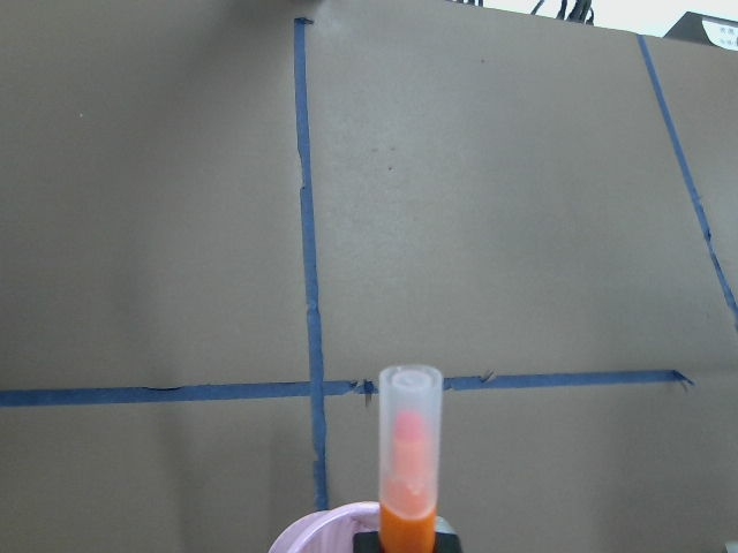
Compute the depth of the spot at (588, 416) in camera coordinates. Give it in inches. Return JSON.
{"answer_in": 15.8}
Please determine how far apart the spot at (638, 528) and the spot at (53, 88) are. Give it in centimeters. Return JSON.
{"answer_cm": 53.9}
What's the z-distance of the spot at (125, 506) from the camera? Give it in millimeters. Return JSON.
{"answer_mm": 303}
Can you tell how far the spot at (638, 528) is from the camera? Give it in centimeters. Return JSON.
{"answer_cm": 37.1}
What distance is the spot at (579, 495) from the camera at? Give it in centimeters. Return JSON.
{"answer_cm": 37.1}
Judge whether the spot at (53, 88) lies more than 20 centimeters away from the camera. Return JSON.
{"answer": true}
